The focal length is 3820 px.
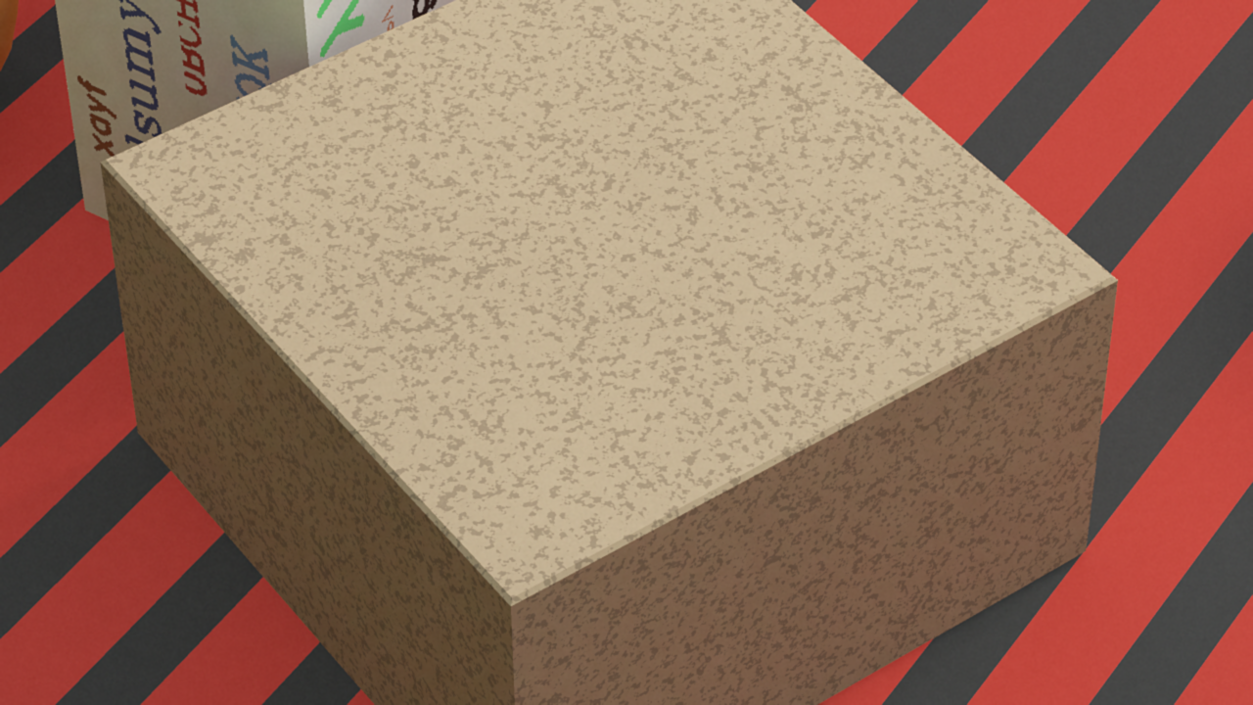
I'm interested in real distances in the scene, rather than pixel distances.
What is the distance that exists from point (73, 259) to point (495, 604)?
7.44 inches

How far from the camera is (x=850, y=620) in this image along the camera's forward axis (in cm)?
67.7

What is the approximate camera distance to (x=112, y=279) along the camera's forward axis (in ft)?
2.519

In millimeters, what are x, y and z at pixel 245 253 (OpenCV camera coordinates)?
(-67, -17, 669)

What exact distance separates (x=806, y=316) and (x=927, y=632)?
0.073m

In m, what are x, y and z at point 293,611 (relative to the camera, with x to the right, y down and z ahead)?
(-0.061, 0.048, 0.705)

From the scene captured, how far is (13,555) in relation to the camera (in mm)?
715

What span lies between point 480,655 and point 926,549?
91 millimetres

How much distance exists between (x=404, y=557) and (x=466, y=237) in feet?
0.204

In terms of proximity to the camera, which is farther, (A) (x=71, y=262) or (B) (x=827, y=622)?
(A) (x=71, y=262)

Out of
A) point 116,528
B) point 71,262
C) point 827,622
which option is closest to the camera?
point 827,622

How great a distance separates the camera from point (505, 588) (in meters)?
0.613

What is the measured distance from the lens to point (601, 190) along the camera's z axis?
680mm

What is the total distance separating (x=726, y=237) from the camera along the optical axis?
2.201ft

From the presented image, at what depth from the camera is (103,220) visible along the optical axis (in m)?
0.780

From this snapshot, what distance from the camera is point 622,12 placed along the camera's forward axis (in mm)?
714

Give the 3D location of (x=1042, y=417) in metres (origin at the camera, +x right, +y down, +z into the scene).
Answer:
(0.073, 0.012, 0.676)

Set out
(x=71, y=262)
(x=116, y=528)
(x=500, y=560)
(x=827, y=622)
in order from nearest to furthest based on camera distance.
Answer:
(x=500, y=560) → (x=827, y=622) → (x=116, y=528) → (x=71, y=262)

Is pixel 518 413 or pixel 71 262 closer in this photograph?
pixel 518 413

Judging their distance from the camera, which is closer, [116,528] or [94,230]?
[116,528]

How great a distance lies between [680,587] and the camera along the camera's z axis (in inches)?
25.13

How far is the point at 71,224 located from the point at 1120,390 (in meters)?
0.215

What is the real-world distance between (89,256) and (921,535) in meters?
0.195
